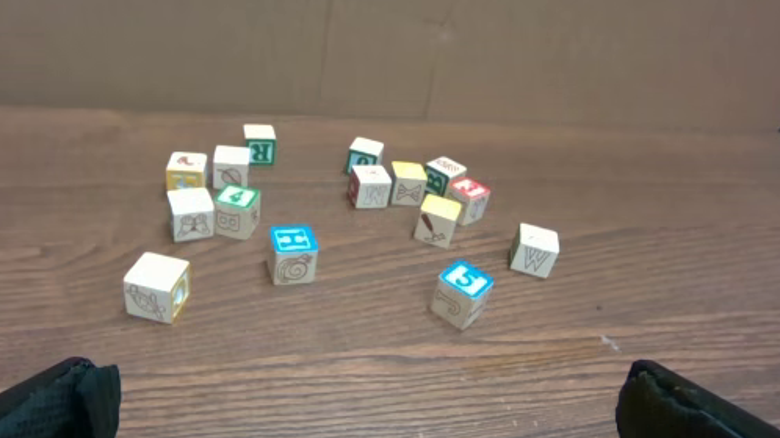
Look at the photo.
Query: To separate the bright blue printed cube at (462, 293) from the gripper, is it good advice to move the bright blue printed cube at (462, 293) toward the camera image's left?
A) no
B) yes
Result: A) no
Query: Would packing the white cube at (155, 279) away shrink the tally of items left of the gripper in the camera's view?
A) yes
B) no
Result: A) yes
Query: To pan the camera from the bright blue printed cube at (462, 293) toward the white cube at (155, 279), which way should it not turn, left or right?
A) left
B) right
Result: B) right
